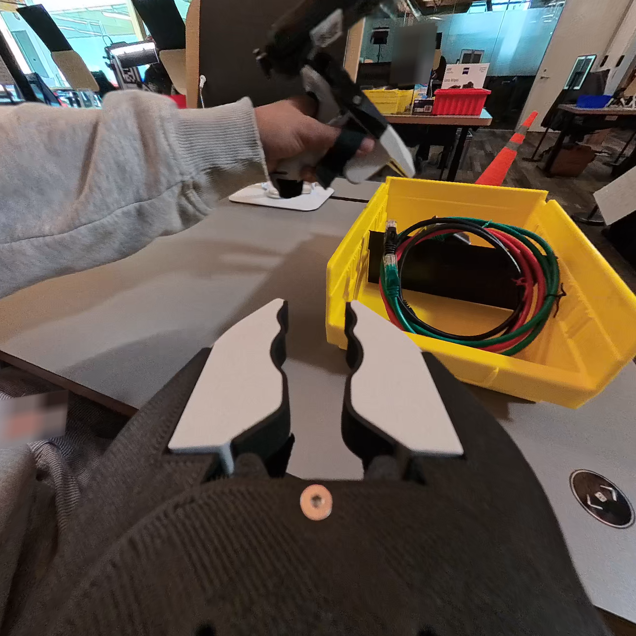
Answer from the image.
The estimated depth of point column 133, row 498 from the camera is 5.4 cm.
Straight-line distance, the yellow bin @ column 488, row 375 to point column 135, row 356: 33.5 cm.
Of point column 567, row 601 and the grey table @ column 144, row 302, the more remote from the camera is the grey table @ column 144, row 302.
The distance from the switch @ column 454, row 272 to point column 497, row 176 is 296.9 cm.
The distance from the grey table @ column 144, row 302 to point column 600, row 380 is 45.7 cm.
Judging by eye, the yellow bin @ column 488, row 375 is 21.3 cm from the camera.
The distance from the camera to point column 135, row 356 is 28.1 cm.
Looking at the switch @ column 454, row 272 and point column 497, row 176, what sits nearer the lens is the switch @ column 454, row 272.
